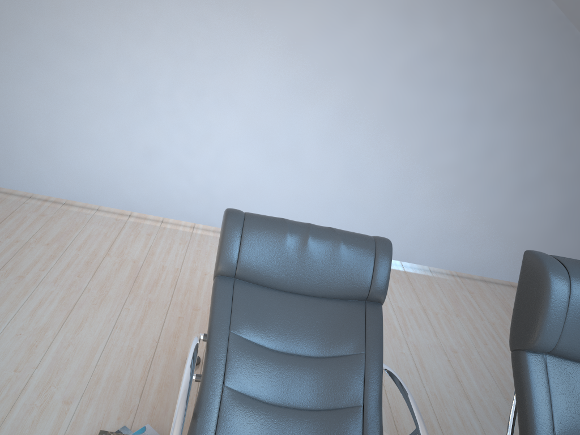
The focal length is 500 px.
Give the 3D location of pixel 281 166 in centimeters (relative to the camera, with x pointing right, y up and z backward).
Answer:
(-7, 39, -380)

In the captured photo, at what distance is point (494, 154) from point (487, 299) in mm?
1147

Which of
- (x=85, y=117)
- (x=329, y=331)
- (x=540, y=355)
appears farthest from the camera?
(x=85, y=117)

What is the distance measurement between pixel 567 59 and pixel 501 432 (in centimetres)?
258

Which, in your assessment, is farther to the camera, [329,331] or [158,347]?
[158,347]

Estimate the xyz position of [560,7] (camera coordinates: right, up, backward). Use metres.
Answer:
(1.83, 1.42, -3.40)

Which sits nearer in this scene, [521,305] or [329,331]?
[521,305]

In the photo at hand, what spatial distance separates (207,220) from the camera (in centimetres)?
396

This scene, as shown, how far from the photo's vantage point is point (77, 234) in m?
3.50

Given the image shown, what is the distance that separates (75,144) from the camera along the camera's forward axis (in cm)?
367

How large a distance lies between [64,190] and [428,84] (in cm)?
281

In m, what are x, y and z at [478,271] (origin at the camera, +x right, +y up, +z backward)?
(1.60, -0.45, -4.25)

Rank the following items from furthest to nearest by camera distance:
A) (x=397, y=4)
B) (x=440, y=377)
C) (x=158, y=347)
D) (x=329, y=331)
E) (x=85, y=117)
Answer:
(x=85, y=117) > (x=397, y=4) > (x=440, y=377) > (x=158, y=347) > (x=329, y=331)

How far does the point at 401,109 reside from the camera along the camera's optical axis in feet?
12.0

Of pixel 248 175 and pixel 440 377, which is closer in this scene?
pixel 440 377

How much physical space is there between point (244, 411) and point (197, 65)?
2490 millimetres

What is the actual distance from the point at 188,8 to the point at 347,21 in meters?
1.07

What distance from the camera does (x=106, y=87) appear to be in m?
3.52

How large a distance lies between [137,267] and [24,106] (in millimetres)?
1438

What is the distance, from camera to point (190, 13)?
334 centimetres

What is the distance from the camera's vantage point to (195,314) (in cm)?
297

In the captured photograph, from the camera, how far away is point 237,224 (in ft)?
6.71

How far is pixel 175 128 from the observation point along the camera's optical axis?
3653 mm
